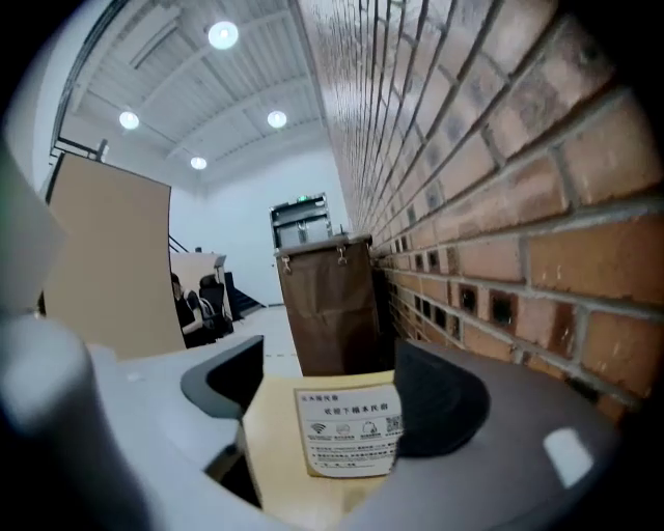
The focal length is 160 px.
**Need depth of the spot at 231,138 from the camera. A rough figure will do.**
401 cm.

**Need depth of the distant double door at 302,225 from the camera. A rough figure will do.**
466 cm.

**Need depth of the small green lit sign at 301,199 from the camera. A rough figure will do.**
454 cm.

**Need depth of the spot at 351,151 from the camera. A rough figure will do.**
108 cm.

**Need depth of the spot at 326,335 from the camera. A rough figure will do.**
59 cm.

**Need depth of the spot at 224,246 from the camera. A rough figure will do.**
477 cm.

